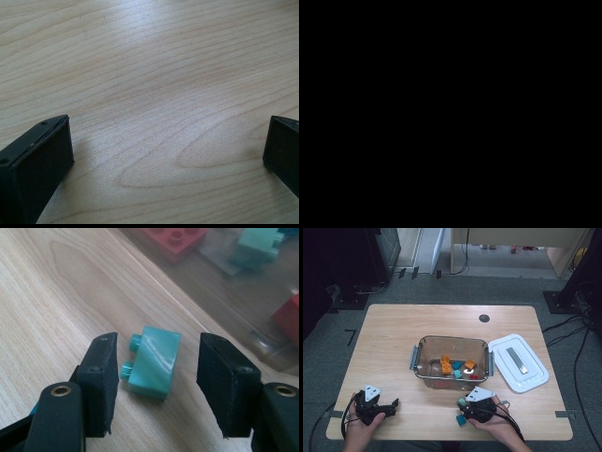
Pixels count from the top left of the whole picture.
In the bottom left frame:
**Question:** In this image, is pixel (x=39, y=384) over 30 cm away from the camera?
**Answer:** no

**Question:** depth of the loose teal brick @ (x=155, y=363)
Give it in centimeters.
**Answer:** Close to 11.2 cm.

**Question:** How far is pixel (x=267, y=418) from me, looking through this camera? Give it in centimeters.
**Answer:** 6.4 cm from the camera.

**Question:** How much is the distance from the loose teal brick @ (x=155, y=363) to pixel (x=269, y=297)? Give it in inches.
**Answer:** I'd say 3.5 in.

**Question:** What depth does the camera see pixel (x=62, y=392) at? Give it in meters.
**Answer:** Looks like 0.067 m.

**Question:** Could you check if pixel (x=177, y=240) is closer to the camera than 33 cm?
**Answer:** yes

